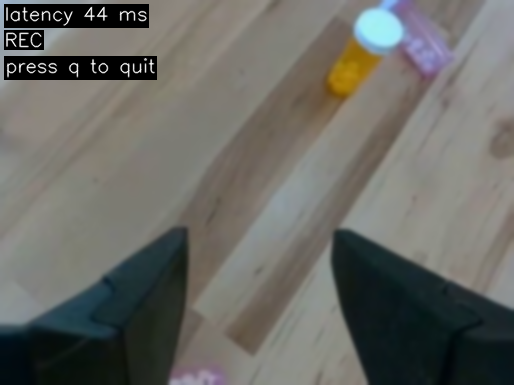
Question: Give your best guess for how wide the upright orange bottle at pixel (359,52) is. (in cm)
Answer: approximately 2.3 cm

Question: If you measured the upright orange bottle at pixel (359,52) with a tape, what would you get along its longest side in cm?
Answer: approximately 6.4 cm

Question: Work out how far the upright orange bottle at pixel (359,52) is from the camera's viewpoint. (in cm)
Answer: approximately 24.1 cm

